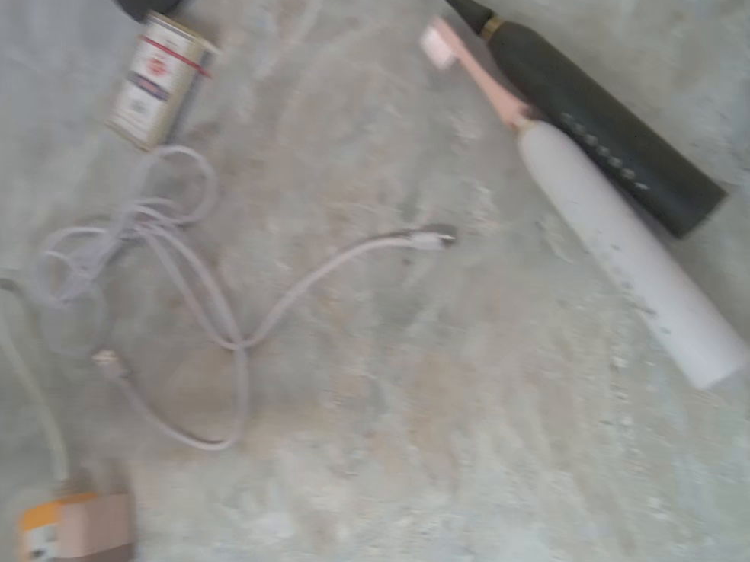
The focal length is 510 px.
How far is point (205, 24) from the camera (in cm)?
39.8
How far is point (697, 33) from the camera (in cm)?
24.3
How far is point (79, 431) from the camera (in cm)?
41.2
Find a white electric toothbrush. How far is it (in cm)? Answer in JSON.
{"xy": [684, 319], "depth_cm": 21.8}
